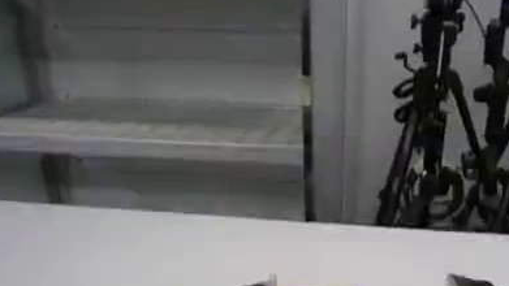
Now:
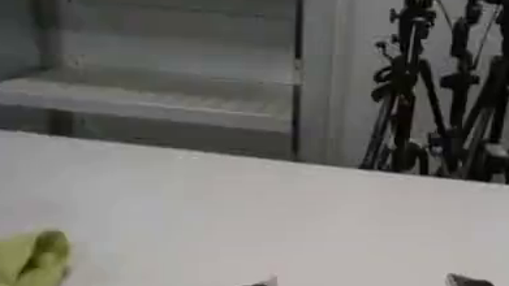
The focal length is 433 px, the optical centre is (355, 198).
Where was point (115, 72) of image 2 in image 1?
[108, 103]
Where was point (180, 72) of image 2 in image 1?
[179, 98]
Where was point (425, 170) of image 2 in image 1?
[459, 195]
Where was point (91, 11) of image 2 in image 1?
[80, 38]
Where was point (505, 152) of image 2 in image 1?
out of view
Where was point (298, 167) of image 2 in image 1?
[314, 228]
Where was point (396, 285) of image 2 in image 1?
out of view
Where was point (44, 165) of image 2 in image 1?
out of view
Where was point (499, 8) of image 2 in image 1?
out of view
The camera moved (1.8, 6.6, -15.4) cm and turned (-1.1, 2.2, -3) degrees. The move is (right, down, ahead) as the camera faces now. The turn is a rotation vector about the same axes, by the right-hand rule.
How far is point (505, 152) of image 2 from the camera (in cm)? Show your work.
In image 1: out of view, so can't triangulate
Depth by eye ≈ 124.7 cm
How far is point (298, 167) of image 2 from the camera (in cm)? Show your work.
In image 1: (314, 228)
Lens distortion: small
With the camera's turn undone = (314, 228) rotated by (1.1, -2.2, 3) degrees = (296, 217)
Disparity in y = 217 − 167 = 50 px
Pixels from centre = 217 − 198 = 19 px
Depth = (focal length × move down − pixels from centre × move ahead) ÷ disparity = (433 × 6.6 − 19 × (-15.4)) ÷ 50 = (2857.8 − (-292.6)) ÷ 50 = 3150.4 ÷ 50 = 63.0 cm
